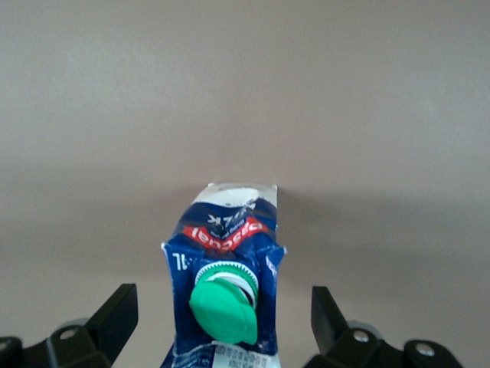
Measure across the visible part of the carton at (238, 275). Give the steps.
True size ≈ 5.3 cm
Edge pixels: (171, 275), (277, 275)
Size in the image = 277 − 171 = 106 px
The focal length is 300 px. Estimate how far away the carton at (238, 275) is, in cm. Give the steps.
Distance from the camera = focal length × true size / size in the image = 300 × 5.3 / 106 = 15.0 cm
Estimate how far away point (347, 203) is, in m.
0.319
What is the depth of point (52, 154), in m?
0.329
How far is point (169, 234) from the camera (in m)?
0.337
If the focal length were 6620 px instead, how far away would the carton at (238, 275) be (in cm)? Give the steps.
Distance from the camera = focal length × true size / size in the image = 6620 × 5.3 / 106 = 331.0 cm
